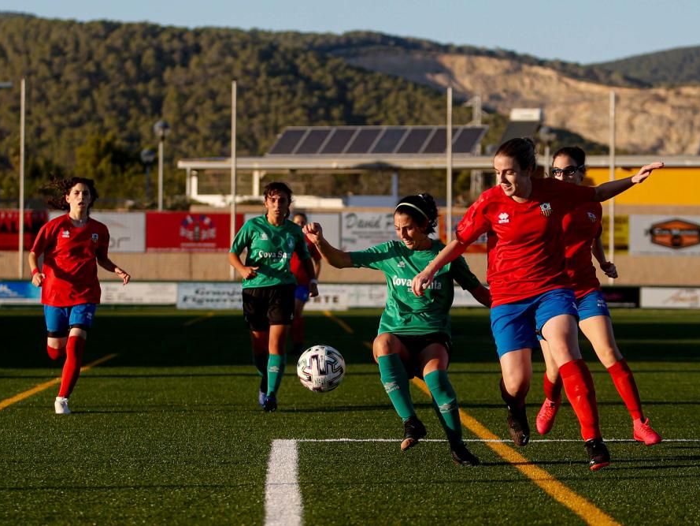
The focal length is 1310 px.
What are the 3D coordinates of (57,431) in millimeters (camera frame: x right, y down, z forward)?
(-2167, 1247, 9717)

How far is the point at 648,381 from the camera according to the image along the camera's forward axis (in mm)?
15217

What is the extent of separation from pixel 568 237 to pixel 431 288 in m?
1.17

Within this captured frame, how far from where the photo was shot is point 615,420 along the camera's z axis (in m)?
10.6

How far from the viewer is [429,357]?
8.13 m

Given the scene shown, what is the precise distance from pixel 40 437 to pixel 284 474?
2595 millimetres

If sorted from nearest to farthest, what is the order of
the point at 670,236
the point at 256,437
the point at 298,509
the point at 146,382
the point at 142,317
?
the point at 298,509 < the point at 256,437 < the point at 146,382 < the point at 142,317 < the point at 670,236

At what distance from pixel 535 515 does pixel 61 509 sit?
2.30 metres

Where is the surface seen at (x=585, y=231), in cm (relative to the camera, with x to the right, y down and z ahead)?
(158, -21, 879)

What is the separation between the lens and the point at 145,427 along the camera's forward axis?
1004 cm

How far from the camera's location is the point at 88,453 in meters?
8.50

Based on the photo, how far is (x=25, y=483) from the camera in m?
7.24

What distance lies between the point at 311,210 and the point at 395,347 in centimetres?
4168

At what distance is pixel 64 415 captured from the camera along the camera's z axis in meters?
11.0

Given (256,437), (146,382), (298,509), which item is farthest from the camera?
(146,382)

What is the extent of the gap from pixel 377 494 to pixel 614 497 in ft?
3.99

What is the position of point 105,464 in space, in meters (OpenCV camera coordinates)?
(-1.48, 1.22, 7.94)

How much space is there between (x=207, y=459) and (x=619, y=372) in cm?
269

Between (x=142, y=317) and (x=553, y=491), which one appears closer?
(x=553, y=491)

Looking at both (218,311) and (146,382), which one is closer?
(146,382)

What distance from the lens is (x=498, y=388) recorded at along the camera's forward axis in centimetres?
1393

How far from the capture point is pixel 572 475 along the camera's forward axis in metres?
7.50

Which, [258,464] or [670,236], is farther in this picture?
[670,236]
